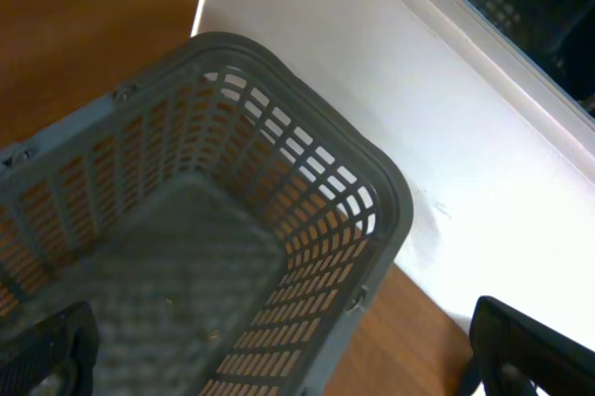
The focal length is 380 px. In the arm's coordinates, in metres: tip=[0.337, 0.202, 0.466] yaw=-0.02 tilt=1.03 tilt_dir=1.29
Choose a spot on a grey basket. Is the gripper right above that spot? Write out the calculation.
Grey basket: at (217, 121)
Going straight down, the gripper lands at: (134, 384)
Offset right in the picture ≈ 0.034 m
Offset up in the picture ≈ 0.310 m
Picture right, in the arm's axes = (cos(yaw), sin(yaw)) = (cos(-0.02), sin(-0.02)) = (1.000, -0.020)
Picture up, in the arm's axes = (-sin(yaw), cos(yaw)) = (0.020, 1.000)
Move = offset right · picture right + offset up · picture up = 0.034 · (1.000, -0.020) + 0.310 · (0.020, 1.000) = (0.040, 0.309) m
Target = tip + move = (0.337, 0.202) + (0.040, 0.309) = (0.377, 0.511) m
Length of the move = √(0.040² + 0.309²) = 0.312 m
Lined up (within 0.02 m)? 0.312 ≥ 0.02, so no
